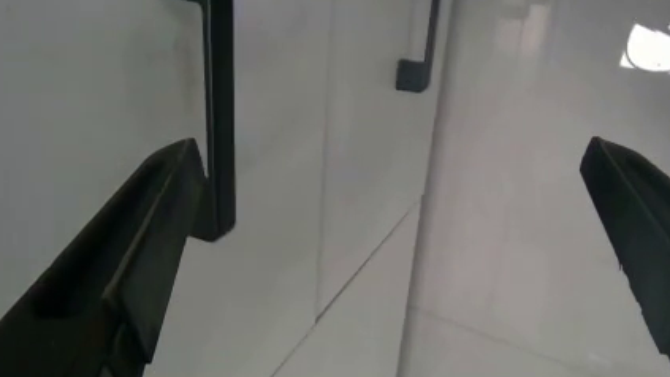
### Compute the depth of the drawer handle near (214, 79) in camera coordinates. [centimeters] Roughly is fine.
approx. 16 cm

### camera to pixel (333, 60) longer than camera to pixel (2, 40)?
yes

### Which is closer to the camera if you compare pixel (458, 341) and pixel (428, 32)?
pixel (428, 32)

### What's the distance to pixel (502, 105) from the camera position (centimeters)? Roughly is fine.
approx. 53 cm

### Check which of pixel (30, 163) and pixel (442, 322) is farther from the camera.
pixel (442, 322)

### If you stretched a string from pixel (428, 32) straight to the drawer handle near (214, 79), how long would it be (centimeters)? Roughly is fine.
approx. 22 cm

